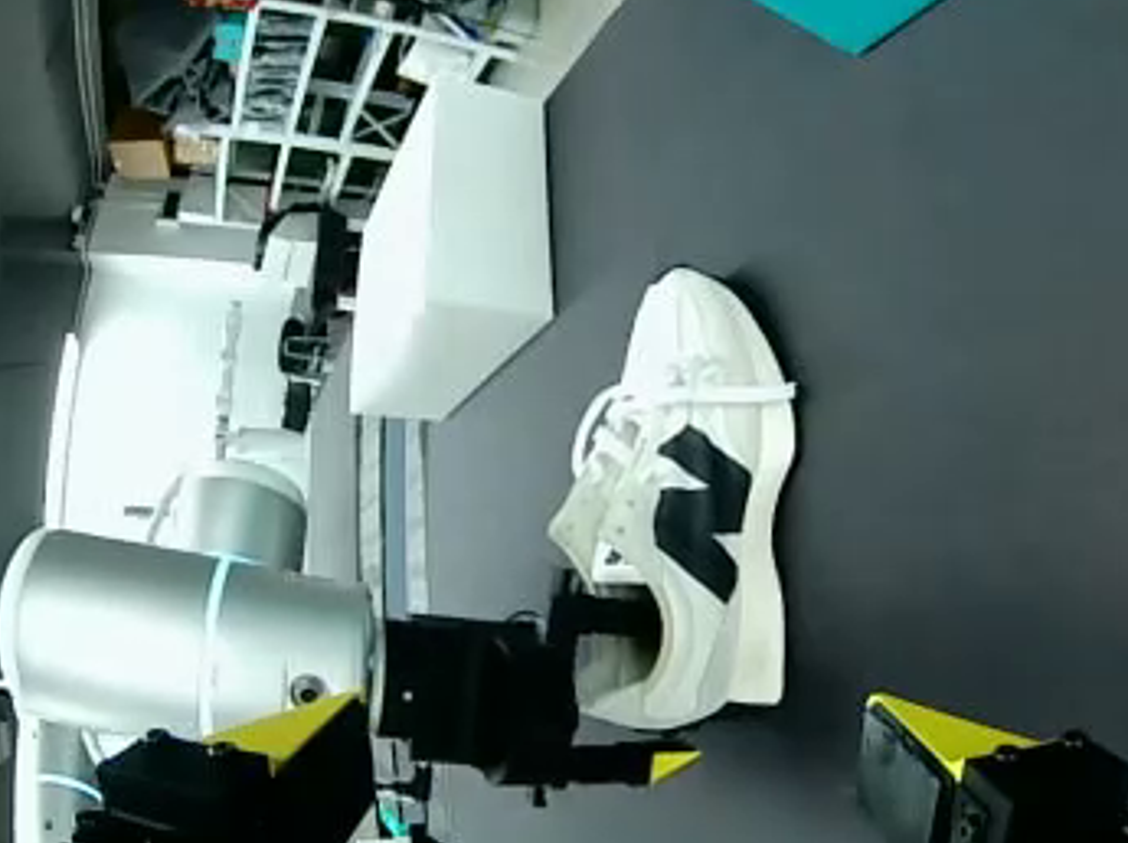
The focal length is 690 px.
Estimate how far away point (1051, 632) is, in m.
0.256
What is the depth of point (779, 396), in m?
0.395
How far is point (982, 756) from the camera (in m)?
0.072
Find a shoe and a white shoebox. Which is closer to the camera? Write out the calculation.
Shoe: pixel (681, 455), depth ~ 38.6 cm
White shoebox: pixel (456, 276), depth ~ 64.1 cm
Comparison: 38.6 < 64.1
Closer to the camera: shoe
